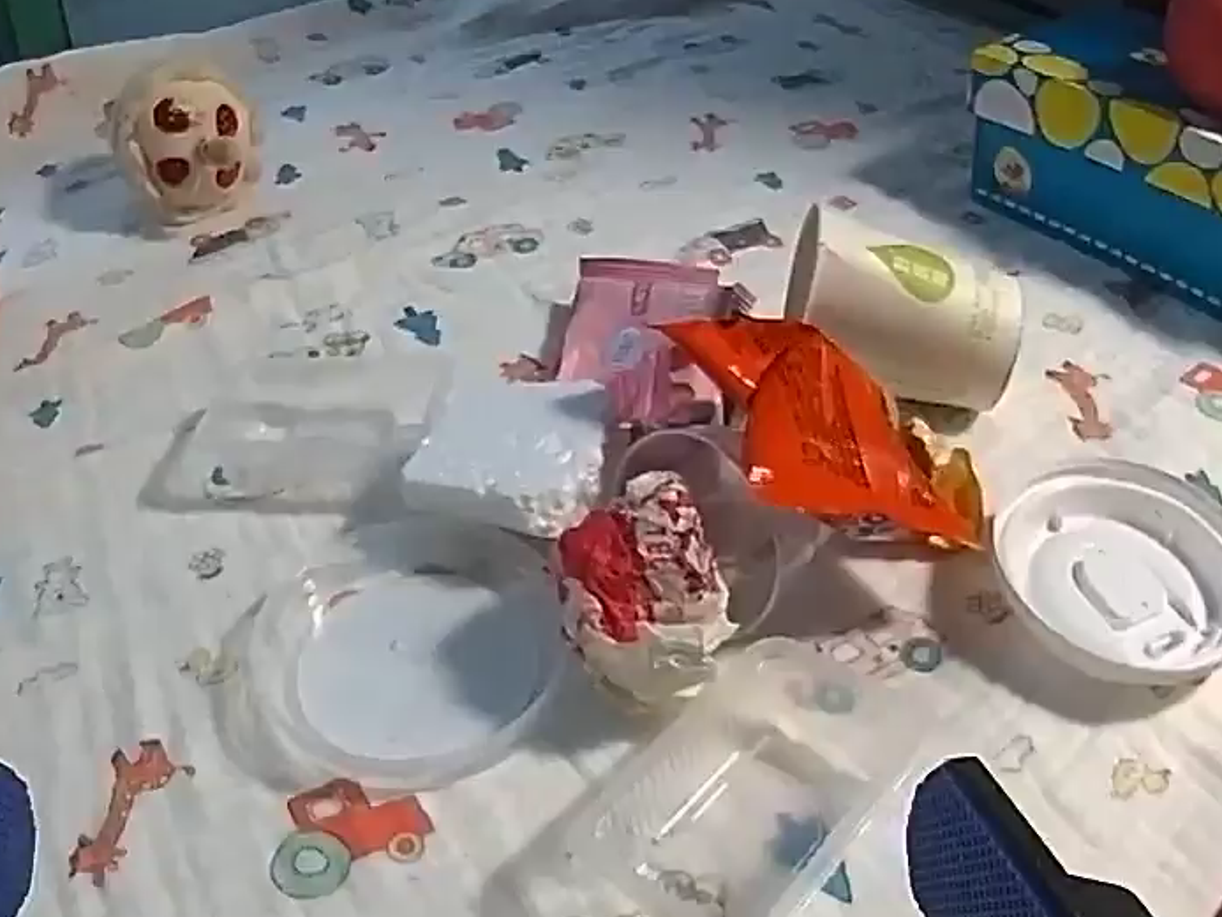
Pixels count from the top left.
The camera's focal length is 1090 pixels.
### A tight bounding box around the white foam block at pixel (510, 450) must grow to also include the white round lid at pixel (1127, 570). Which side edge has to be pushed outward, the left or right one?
right

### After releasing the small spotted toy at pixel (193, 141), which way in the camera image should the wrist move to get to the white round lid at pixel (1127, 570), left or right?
right

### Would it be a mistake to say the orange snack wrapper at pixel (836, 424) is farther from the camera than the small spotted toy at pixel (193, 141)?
yes

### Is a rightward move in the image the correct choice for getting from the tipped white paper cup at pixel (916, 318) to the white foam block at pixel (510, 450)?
no

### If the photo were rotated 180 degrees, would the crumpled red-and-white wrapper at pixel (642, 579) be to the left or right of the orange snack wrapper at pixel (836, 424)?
right

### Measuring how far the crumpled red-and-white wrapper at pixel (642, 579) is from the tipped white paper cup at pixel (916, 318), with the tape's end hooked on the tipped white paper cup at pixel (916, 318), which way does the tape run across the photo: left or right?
left

